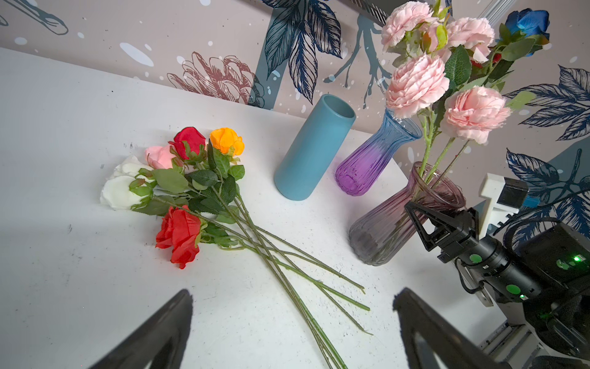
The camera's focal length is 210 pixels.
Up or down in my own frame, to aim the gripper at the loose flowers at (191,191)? down
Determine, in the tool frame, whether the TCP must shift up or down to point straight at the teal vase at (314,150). down
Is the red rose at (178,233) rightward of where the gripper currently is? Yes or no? no
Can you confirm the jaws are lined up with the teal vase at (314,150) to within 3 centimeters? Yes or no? no
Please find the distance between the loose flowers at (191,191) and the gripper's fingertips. around 32.0 centimeters
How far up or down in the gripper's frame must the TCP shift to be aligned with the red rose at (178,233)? 10.0 centimeters down
